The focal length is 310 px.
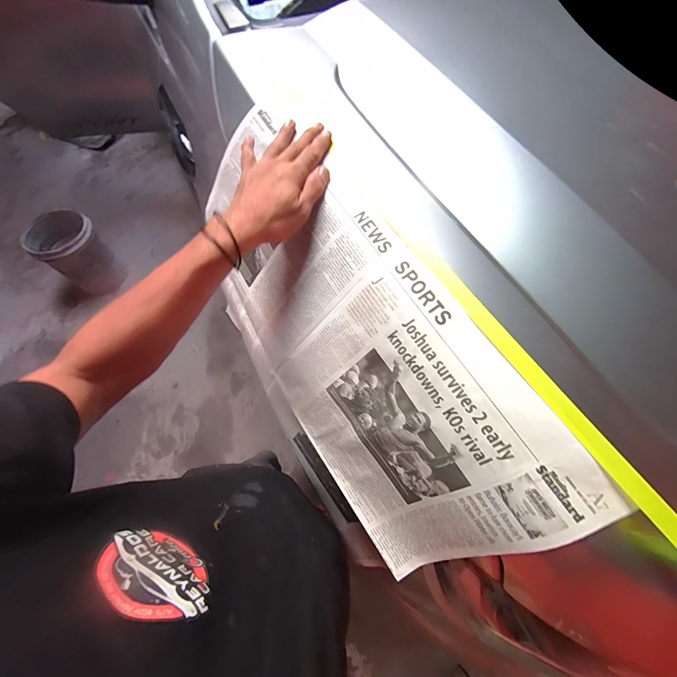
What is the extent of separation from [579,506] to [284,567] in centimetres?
28.8

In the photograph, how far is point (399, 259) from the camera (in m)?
0.35

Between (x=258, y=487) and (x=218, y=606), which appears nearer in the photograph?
(x=218, y=606)

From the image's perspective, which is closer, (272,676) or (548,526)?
(272,676)

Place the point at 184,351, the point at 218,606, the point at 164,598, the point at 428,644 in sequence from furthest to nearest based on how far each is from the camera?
the point at 184,351, the point at 428,644, the point at 218,606, the point at 164,598

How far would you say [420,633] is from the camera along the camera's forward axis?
1.02m

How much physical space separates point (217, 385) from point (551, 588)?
1.42 metres

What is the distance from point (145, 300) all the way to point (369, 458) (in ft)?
1.05

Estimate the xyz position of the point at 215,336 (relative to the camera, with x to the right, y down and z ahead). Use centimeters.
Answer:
(-65.6, -1.2, 162.5)

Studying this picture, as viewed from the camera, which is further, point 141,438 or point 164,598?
point 141,438

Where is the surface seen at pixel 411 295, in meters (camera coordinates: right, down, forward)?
(0.080, -0.048, 0.334)

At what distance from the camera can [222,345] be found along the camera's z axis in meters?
1.60

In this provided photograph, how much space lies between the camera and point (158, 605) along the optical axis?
0.630 ft

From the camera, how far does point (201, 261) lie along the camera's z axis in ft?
1.08

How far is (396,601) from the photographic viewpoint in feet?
3.44

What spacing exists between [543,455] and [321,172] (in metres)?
0.39

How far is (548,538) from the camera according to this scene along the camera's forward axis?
277 mm

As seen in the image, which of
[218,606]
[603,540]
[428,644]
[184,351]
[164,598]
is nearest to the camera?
[164,598]

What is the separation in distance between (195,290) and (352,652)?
1323mm

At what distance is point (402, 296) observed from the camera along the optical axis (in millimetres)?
336

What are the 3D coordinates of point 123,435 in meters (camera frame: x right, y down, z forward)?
(-0.954, 0.431, 1.352)

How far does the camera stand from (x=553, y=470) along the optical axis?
10.89 inches

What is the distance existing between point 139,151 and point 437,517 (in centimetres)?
275.9
